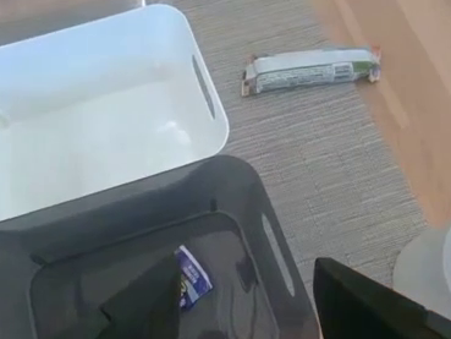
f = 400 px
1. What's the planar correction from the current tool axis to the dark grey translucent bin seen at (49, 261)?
5.0 inches left, 3.2 inches down
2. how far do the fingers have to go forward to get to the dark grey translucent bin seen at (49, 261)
6.9 inches
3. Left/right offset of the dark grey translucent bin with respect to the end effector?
5.0 inches left
